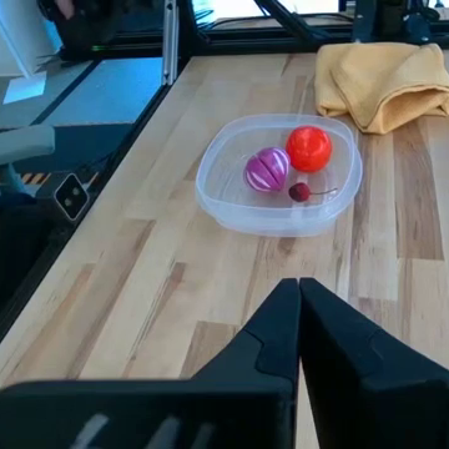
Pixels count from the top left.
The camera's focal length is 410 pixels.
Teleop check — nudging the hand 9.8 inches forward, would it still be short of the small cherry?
yes

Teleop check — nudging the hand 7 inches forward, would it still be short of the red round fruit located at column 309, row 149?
yes

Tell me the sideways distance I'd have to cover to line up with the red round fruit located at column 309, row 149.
1.7 inches to the right

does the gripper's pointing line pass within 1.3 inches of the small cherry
no

